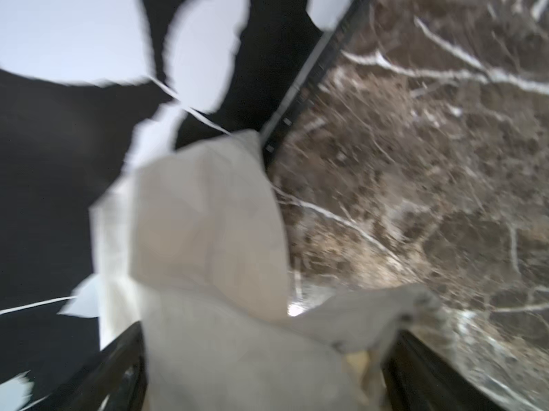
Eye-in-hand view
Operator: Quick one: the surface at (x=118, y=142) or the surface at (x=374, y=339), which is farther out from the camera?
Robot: surface at (x=118, y=142)
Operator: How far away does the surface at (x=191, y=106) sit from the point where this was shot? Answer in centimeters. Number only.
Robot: 21.6
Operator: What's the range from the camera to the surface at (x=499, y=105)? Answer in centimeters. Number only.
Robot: 20.9
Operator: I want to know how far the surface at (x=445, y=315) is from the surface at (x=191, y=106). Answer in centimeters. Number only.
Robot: 28.9
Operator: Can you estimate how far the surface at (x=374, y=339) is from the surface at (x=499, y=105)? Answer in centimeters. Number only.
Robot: 23.6
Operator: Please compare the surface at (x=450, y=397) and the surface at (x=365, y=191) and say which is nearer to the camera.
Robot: surface at (x=450, y=397)
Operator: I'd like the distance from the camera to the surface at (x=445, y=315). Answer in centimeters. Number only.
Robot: 20.8
